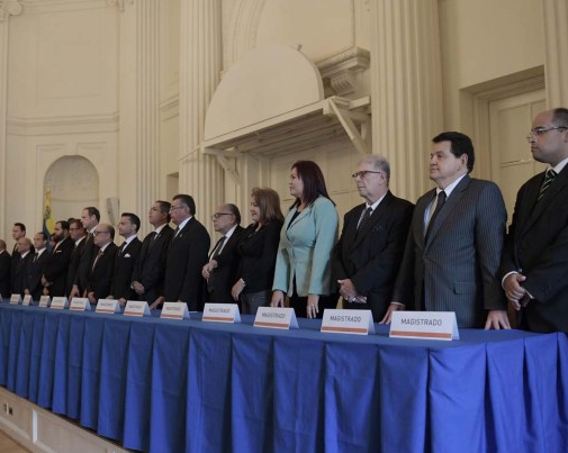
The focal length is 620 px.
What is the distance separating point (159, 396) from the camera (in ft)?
7.89

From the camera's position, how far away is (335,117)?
19.1 feet

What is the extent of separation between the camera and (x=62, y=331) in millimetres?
3313

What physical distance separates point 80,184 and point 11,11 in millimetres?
3113

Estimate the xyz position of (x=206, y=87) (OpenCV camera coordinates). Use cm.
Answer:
(-97, -174, 782)

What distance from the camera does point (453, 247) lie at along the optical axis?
2.33m

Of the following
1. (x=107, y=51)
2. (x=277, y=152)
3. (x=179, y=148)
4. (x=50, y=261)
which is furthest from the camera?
(x=107, y=51)

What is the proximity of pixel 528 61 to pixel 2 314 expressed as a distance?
419 centimetres

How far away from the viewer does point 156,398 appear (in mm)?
2406

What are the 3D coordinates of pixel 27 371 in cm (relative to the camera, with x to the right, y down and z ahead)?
(-156, 89, 375)

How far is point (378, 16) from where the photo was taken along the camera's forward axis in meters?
5.33

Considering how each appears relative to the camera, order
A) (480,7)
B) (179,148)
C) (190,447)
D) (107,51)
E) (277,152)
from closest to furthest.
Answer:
(190,447), (480,7), (277,152), (179,148), (107,51)

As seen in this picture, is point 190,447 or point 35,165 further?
point 35,165

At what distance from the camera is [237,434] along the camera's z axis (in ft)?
6.52

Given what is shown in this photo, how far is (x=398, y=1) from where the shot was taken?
5.15m

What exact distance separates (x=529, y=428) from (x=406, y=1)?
13.6 feet

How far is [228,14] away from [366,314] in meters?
6.76

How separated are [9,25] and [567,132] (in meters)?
10.8

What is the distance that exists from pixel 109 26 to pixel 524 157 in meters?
8.07

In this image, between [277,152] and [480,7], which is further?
[277,152]

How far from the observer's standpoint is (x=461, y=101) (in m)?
5.15

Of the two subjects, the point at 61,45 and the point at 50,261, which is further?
the point at 61,45

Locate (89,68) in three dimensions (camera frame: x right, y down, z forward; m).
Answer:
(-3.34, -2.72, 10.75)
